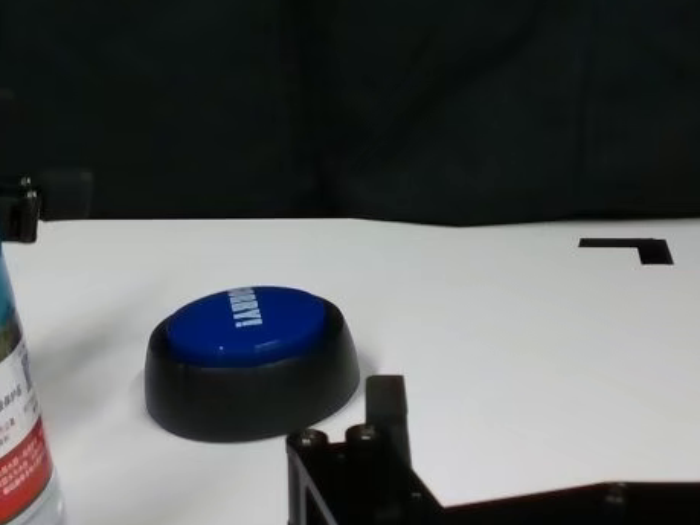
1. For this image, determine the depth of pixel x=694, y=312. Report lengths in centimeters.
42.6
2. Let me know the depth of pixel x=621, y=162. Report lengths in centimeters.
53.4
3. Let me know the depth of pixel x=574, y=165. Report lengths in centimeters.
54.0
